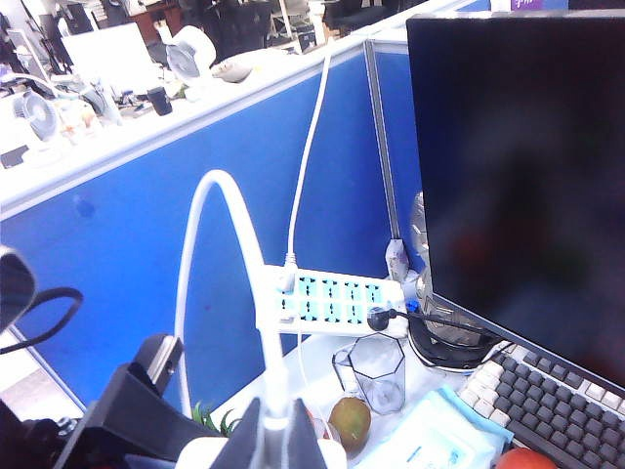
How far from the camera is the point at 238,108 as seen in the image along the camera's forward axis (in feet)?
1.901

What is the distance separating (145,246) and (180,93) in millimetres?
1897

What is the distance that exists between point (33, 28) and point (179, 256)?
3150 millimetres

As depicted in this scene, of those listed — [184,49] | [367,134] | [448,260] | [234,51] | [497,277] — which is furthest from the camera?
[234,51]

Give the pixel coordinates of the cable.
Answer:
(185, 254)

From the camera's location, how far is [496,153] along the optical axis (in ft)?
1.308

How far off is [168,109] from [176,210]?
5.726ft

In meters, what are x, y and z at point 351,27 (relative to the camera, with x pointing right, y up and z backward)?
(0.288, 1.794, -3.902)

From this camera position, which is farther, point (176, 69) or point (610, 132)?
point (176, 69)

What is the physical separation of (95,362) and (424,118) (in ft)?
1.644

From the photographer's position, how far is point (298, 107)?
633mm

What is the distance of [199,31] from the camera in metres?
2.085

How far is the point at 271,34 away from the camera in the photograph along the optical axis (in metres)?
3.346

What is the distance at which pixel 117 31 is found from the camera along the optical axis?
207.2cm

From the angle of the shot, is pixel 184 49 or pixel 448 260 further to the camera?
pixel 184 49

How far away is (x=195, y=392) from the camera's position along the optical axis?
2.301 feet

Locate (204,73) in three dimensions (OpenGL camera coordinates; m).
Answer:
(-0.537, 0.753, -2.108)

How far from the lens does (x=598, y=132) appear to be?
12.75 inches
